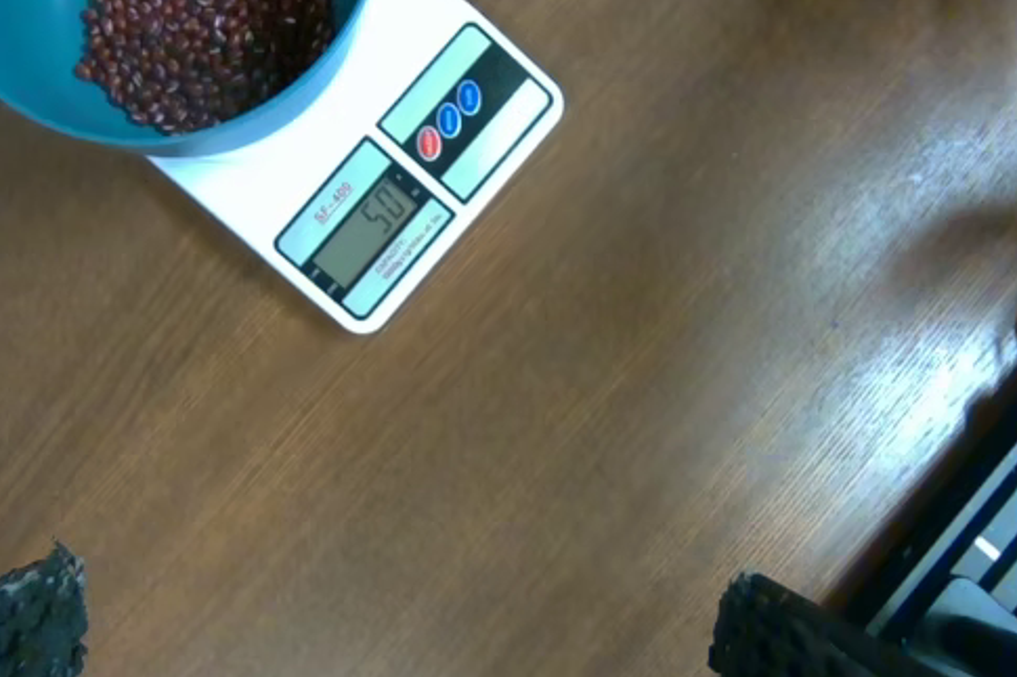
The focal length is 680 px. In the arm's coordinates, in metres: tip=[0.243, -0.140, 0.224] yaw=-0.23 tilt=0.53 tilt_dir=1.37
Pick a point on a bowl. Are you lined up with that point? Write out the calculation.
Bowl: at (13, 30)
Spot straight below the gripper: (419, 468)
Error right in the picture: about -0.160 m
Error up in the picture: about 0.176 m
Picture right, in the arm's axes = (cos(yaw), sin(yaw)) = (cos(-0.23), sin(-0.23)) = (0.974, -0.228)
Picture up, in the arm's axes = (-sin(yaw), cos(yaw)) = (0.228, 0.974)
Move = error right * picture right + error up * picture up = -0.160 * (0.974, -0.228) + 0.176 * (0.228, 0.974) = (-0.116, 0.208) m
New position = tip + move = (0.243, -0.140) + (-0.116, 0.208) = (0.127, 0.068) m
Length of the move = sqrt((-0.116)^2 + 0.208^2) = 0.238 m
Lined up (within 0.02 m)? 0.238 >= 0.02, so no
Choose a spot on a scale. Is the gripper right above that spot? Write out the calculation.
Scale: at (353, 195)
Spot straight below the gripper: (419, 468)
Error right in the picture: about -0.031 m
Error up in the picture: about 0.126 m
Picture right, in the arm's axes = (cos(yaw), sin(yaw)) = (cos(-0.23), sin(-0.23)) = (0.974, -0.228)
Picture up, in the arm's axes = (-sin(yaw), cos(yaw)) = (0.228, 0.974)
Move = error right * picture right + error up * picture up = -0.031 * (0.974, -0.228) + 0.126 * (0.228, 0.974) = (-0.001, 0.130) m
New position = tip + move = (0.243, -0.140) + (-0.001, 0.130) = (0.242, -0.010) m
Length of the move = sqrt((-0.001)^2 + 0.130^2) = 0.130 m
Lined up (within 0.02 m)? 0.130 >= 0.02, so no
